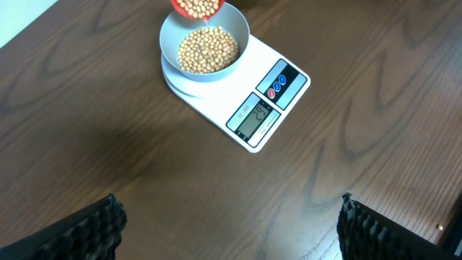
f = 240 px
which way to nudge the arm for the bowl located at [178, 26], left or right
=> left
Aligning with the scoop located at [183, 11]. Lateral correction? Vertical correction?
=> left: 61 millimetres; up: 77 millimetres
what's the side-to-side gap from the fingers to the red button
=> right: 59 millimetres
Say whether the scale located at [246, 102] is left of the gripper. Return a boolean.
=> false
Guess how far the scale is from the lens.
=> 347 millimetres
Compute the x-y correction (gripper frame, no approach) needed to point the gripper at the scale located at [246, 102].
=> right: 21 millimetres; down: 44 millimetres
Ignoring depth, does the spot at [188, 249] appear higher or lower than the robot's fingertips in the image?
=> lower
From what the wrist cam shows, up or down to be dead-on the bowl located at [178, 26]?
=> up
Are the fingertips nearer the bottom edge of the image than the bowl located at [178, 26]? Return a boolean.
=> true
